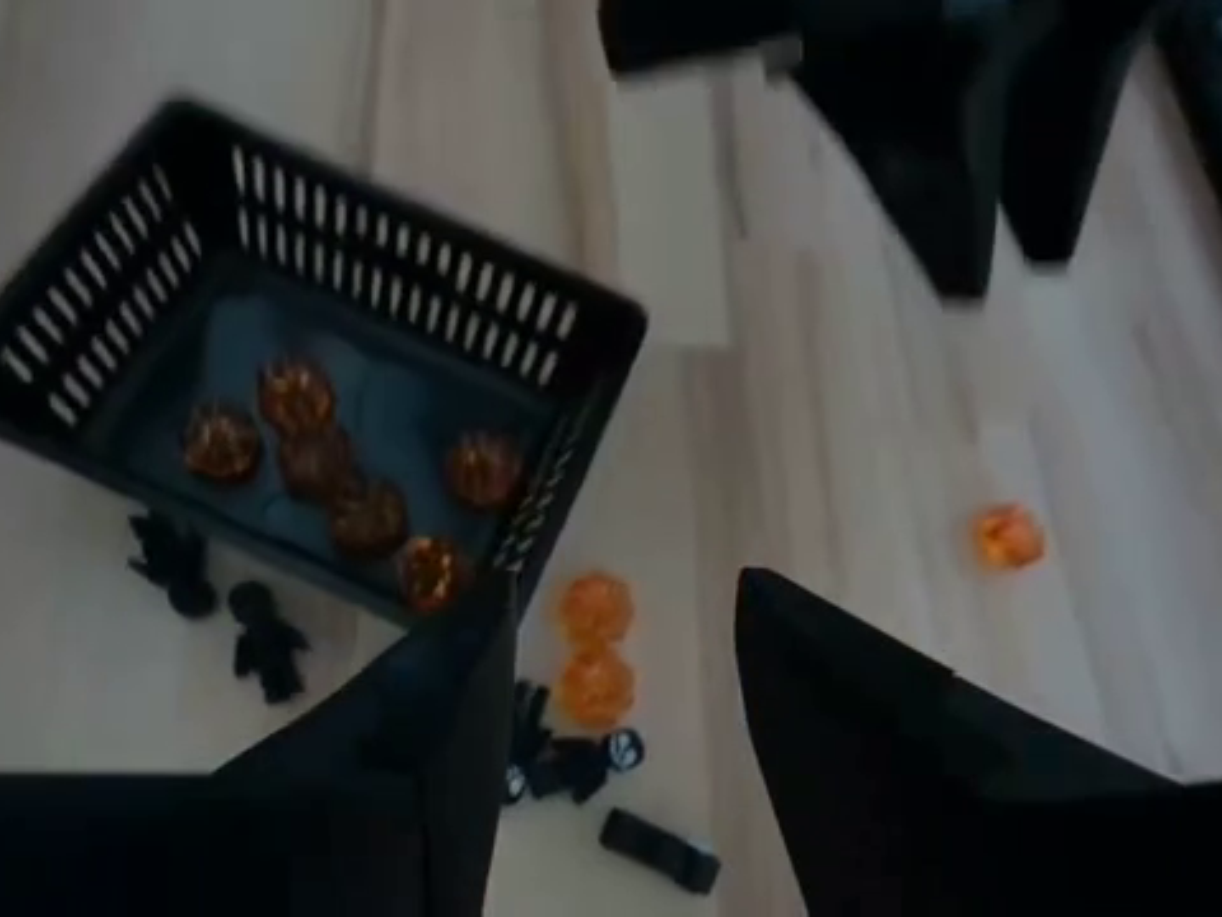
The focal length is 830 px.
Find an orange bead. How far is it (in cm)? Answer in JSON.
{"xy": [1006, 526], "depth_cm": 29.0}
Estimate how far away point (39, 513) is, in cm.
23.9
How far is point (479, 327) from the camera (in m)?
0.265
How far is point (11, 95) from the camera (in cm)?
29.0
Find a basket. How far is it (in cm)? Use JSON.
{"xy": [232, 258], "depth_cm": 27.5}
